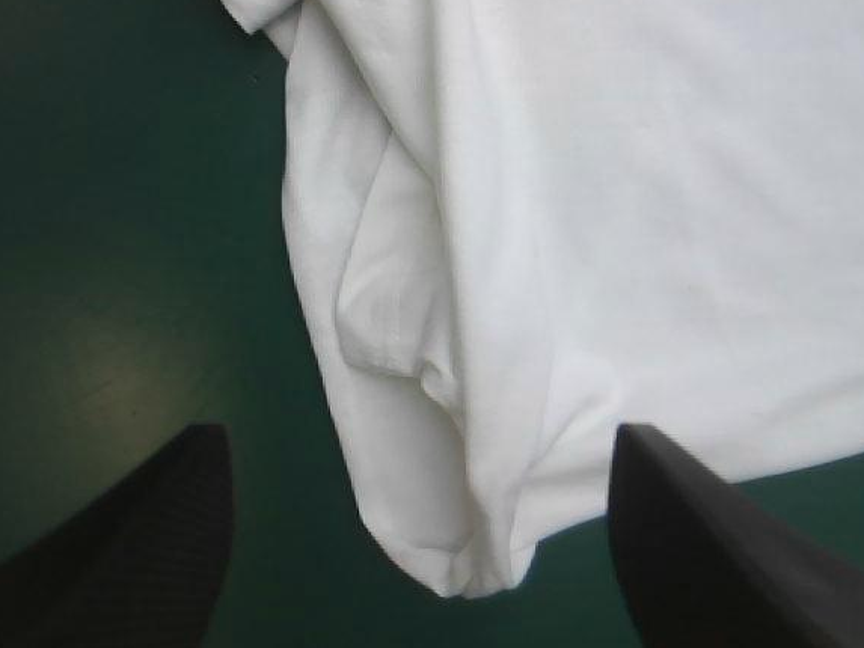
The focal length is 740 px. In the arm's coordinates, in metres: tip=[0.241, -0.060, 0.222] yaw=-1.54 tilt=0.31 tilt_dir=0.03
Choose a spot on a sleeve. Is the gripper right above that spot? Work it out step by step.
Sleeve: at (397, 455)
Spot straight below the gripper: (423, 354)
Error right in the picture ≈ -0.011 m
Error up in the picture ≈ -0.041 m
Picture right, in the arm's axes = (cos(yaw), sin(yaw)) = (cos(-1.54), sin(-1.54)) = (0.031, -1.000)
Picture up, in the arm's axes = (-sin(yaw), cos(yaw)) = (1.000, 0.031)
Move = error right * picture right + error up * picture up = -0.011 * (0.031, -1.000) + (-0.041) * (1.000, 0.031) = (-0.041, 0.010) m
Target = tip + move = (0.241, -0.060) + (-0.041, 0.010) = (0.200, -0.050) m
Length of the move = sqrt((-0.041)^2 + 0.010^2) = 0.042 m
Lined up (within 0.02 m)? 0.042 >= 0.02, so no
